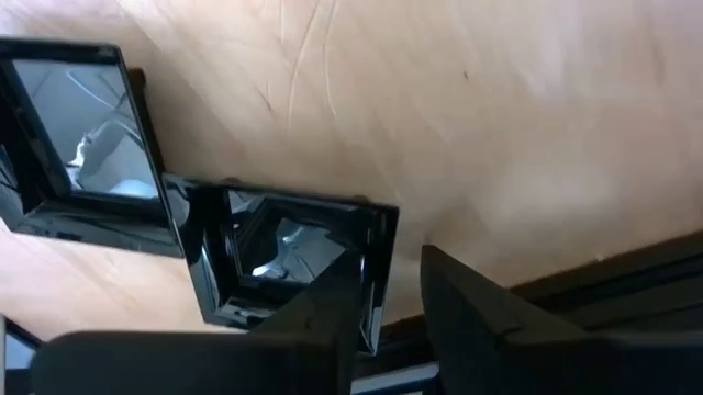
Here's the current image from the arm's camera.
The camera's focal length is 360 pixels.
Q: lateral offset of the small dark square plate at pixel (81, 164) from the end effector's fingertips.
9.7 cm left or so.

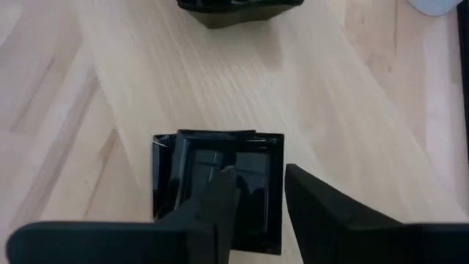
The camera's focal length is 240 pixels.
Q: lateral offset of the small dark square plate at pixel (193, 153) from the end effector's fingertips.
3.2 cm left or so.

